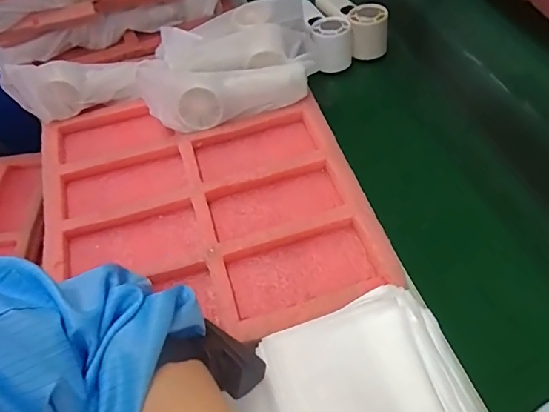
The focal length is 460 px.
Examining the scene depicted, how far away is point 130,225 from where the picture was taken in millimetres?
502

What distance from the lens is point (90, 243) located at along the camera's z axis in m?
0.493

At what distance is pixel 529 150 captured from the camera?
68.0 centimetres

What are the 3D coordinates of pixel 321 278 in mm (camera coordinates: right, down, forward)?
(46, 70, 446)

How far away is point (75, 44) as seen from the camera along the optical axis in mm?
698

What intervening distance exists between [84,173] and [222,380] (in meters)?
0.319

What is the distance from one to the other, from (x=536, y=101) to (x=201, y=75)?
466 millimetres

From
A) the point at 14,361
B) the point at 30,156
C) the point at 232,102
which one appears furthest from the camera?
the point at 30,156

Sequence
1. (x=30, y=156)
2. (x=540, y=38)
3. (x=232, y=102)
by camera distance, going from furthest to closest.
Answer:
(x=30, y=156) → (x=540, y=38) → (x=232, y=102)

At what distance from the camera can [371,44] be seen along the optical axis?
0.638 m

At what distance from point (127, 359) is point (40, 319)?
58mm

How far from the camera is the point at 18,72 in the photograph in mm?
542

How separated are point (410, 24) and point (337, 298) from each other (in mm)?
550

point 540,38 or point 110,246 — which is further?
point 540,38

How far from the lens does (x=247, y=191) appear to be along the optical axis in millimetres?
515

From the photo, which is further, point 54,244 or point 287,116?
point 287,116

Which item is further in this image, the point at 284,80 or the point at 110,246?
the point at 284,80

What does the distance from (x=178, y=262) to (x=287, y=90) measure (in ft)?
0.800

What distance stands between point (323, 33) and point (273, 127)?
0.523 feet

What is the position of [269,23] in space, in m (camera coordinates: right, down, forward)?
(-0.006, -0.227, 0.578)

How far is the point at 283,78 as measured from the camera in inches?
21.66

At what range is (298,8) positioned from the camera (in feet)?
1.992

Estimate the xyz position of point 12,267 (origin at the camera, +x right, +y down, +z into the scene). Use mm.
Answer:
(-178, 41, 315)
